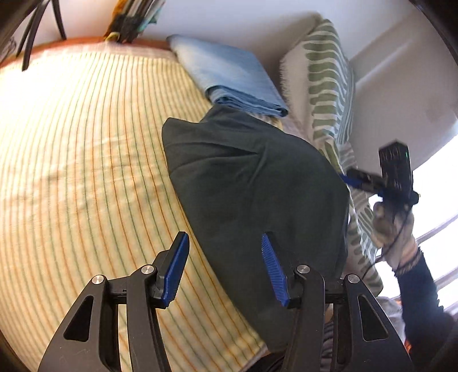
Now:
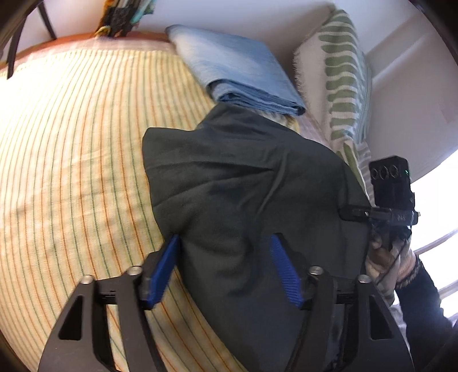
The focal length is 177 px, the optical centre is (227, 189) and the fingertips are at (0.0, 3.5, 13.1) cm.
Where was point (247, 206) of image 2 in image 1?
[242, 177]
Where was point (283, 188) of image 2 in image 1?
[266, 168]
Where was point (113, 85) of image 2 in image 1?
[129, 86]
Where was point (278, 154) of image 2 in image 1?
[261, 144]
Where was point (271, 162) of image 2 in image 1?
[256, 148]
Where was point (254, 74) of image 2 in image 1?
[244, 81]
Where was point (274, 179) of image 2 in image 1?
[259, 160]
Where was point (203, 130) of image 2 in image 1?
[205, 123]
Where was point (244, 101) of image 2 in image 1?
[235, 103]
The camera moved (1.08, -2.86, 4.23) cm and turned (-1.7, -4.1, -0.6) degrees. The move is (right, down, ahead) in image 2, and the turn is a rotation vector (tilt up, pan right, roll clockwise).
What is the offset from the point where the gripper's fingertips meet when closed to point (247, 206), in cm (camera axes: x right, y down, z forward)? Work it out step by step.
Match in image 1: (242, 177)
Lens distortion: small
Corrected for the turn = (242, 177) rotated by (1.7, 4.1, 0.6) degrees = (255, 172)
Disparity in y = 172 - 206 = -34 px
Pixels from centre = 172 - 189 = -17 px
Depth = (focal length · move down - pixels from centre · move ahead) / disparity = (177 · (-2.86) - (-17) · 4.23) / (-34) = (-506.22 - (-71.91)) / (-34) = -434.31 / (-34) = 12.8 cm
Right of the camera = (x - centre x) · depth / focal length = (247 - 227) · 12.8 / 177 = 1.4 cm
Down from the camera = (y - centre y) · depth / focal length = (206 - 189) · 12.8 / 177 = 1.2 cm
Offset = (right, down, depth) - fingertips = (1.4, 1.2, 12.8) - (0.0, 3.5, 13.1) = (1.4, -2.3, -0.3) cm
Between the fingers? no
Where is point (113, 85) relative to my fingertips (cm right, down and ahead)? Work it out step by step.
Match in image 1: (129, 86)
Lens distortion: too large to triangulate
Estimated depth ≈ 13.7 cm
Right of the camera ≈ -12.4 cm
Down from the camera ≈ -11.2 cm
Offset = (right, down, depth) - fingertips = (-12.4, -11.2, 13.7) - (0.0, 3.5, 13.1) = (-12.4, -14.7, 0.6) cm
Between the fingers? no
